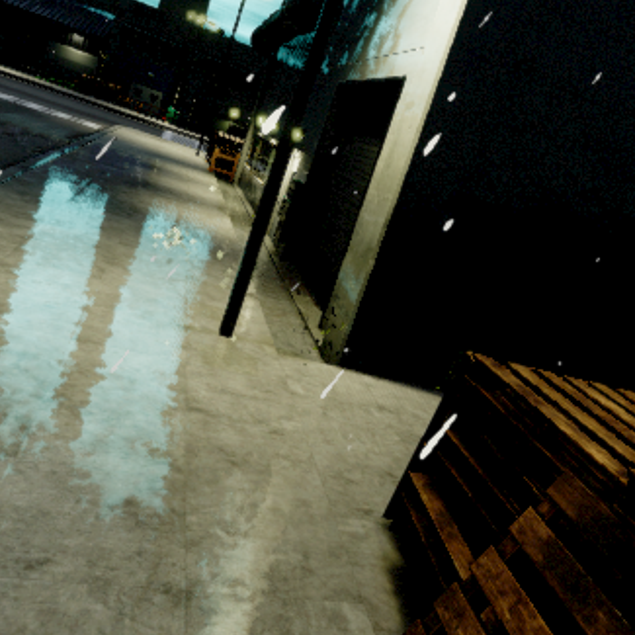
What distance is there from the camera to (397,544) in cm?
542

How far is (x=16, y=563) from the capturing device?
4.12 meters

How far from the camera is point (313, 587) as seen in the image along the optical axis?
15.2 feet

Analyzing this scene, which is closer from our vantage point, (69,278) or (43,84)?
(69,278)

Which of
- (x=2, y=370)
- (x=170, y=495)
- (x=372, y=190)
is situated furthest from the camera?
(x=372, y=190)

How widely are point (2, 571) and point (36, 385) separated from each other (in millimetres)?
2436

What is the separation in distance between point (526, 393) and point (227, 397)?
386cm

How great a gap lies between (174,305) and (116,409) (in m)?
3.56

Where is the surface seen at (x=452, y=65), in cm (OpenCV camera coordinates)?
(184, -344, 811)

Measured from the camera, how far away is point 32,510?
15.1 ft

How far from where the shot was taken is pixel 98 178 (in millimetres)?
18030

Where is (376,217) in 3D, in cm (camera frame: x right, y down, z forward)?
(89, -148, 907)

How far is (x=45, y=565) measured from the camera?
4.17m

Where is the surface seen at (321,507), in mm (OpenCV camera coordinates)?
(70, 1635, 5631)

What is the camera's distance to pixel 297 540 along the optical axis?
5.09 m

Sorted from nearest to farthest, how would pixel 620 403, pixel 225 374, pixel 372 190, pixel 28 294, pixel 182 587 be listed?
pixel 182 587, pixel 620 403, pixel 225 374, pixel 28 294, pixel 372 190

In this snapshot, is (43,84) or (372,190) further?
(43,84)

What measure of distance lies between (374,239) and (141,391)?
389cm

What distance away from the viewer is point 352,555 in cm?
509

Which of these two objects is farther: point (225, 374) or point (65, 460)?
point (225, 374)

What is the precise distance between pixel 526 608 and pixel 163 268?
9.33 metres

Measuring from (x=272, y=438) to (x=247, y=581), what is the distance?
214cm

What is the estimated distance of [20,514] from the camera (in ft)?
14.8
